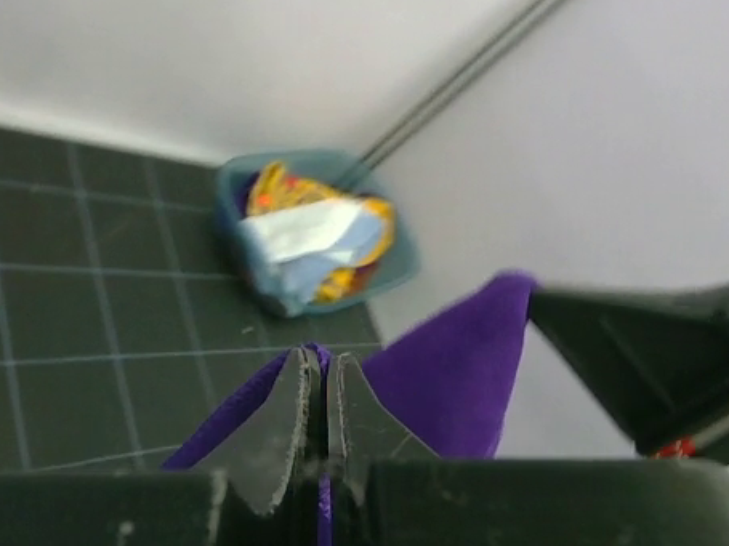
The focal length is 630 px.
> Which sits further from the lens, the spot at <109, 92> or the spot at <21, 250>?
spot at <109, 92>
> how far away is the spot at <625, 189> from the spot at <21, 250>
Answer in inches. Digits only.
28.9
> I'd like the distance from the camera to the spot at <37, 433>. Answer in inches. Digits only.
22.3
> At what distance from the camera does the spot at <471, 111> appear? Answer in inches. Digits only.
39.1
